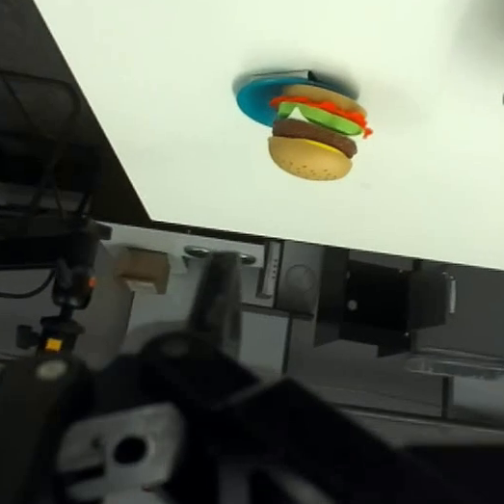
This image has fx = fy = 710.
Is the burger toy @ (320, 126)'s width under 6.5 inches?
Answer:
Yes.
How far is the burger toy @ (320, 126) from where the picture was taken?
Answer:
Around 0.537 metres.
